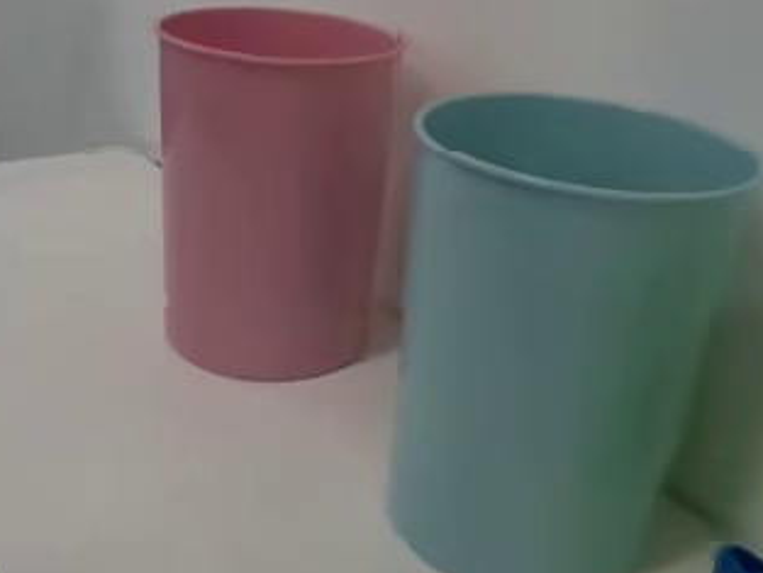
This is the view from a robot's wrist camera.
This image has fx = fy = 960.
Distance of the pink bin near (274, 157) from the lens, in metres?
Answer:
~0.585 metres
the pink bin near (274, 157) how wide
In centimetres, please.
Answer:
~14.4 centimetres
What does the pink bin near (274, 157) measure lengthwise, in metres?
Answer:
~0.262 metres
